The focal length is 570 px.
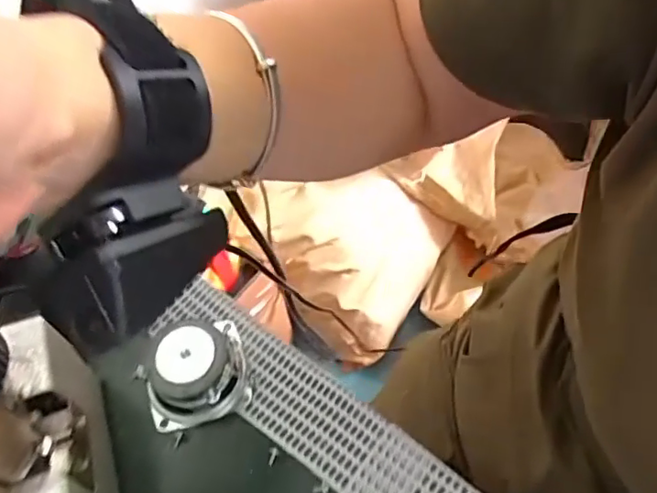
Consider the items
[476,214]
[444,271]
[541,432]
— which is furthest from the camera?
[444,271]

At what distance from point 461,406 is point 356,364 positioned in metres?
0.67

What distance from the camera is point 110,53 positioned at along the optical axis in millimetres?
149

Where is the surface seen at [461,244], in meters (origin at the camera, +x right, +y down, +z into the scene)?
(0.253, -0.004, 1.088)

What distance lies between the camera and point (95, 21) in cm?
15.1

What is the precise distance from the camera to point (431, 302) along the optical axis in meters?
1.11

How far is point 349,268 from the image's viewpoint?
956mm

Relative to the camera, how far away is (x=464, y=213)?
1005 millimetres

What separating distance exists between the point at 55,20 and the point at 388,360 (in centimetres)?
98.1

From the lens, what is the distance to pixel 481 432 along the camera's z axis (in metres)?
0.37

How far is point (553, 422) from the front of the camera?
1.094 ft

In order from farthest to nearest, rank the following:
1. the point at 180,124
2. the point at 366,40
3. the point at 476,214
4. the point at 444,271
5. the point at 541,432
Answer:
the point at 444,271 → the point at 476,214 → the point at 541,432 → the point at 366,40 → the point at 180,124

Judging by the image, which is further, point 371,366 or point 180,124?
point 371,366

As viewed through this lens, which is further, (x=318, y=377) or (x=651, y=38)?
(x=318, y=377)

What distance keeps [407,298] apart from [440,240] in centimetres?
12.4

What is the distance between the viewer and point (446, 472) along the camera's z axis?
0.29 metres

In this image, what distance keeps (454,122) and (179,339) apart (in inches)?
7.20

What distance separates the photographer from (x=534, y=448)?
13.03 inches

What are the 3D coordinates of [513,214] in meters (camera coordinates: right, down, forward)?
(0.347, -0.059, 1.070)

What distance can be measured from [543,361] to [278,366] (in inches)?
6.54

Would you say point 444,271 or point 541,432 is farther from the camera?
point 444,271

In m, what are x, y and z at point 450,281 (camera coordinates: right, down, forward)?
(0.236, 0.068, 1.106)

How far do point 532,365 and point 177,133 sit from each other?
0.28 m
